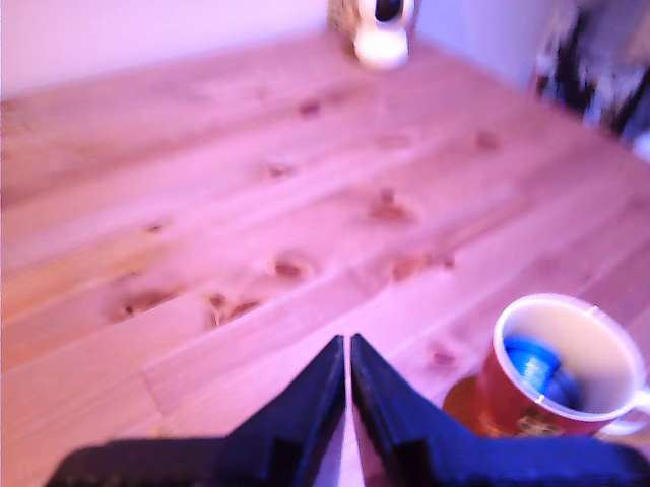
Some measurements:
Q1. Checking: how far is the surface at (565, 97) from my camera right now?
Options: 2.701 m | 1.401 m
A1. 1.401 m

Q2. Range to the bare wooden table located at (203, 202)?
Options: 0.471 m | 0.258 m
A2. 0.471 m

Q3. From the camera, how far is the red mug located at (553, 390)?
Options: 0.305 m | 0.437 m
A3. 0.305 m

Q4. Which is the more distant of the blue capsule located at (534, 360) and the surface at (247, 18)?
Options: the surface at (247, 18) | the blue capsule located at (534, 360)
A4. the surface at (247, 18)

